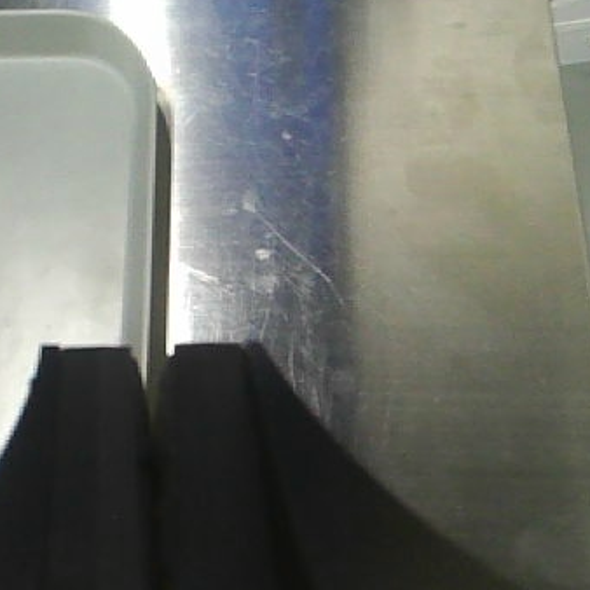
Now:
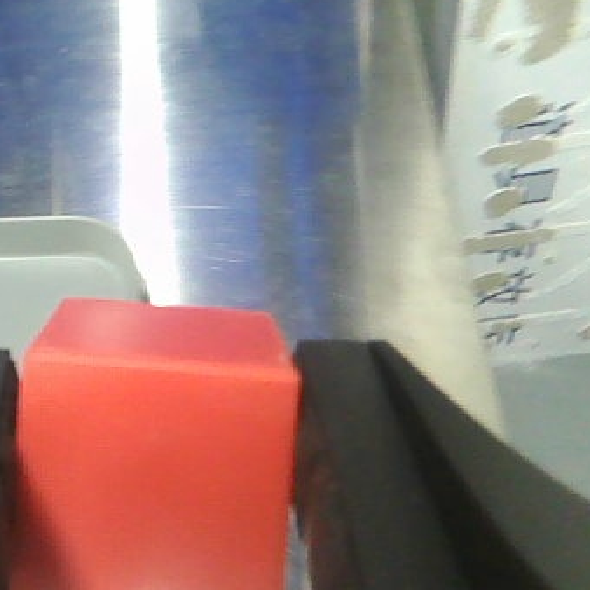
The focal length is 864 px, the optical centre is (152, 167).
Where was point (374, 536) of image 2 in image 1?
on the gripper
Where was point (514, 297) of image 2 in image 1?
hidden
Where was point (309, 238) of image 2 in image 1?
[362, 30]
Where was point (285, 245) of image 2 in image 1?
[331, 40]
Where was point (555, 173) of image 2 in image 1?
out of view
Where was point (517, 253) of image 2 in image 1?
out of view
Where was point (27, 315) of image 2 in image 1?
[13, 132]
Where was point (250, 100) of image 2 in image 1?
out of view
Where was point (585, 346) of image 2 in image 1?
out of view
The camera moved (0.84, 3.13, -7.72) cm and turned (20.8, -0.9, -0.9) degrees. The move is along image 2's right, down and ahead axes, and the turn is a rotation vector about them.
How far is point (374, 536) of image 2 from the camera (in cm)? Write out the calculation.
Match in image 1: it moves with the camera, so can't triangulate
Estimated depth ~ 8.3 cm
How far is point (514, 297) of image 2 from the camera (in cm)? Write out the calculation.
Match in image 1: hidden, so can't triangulate
Estimated depth ~ 108.6 cm
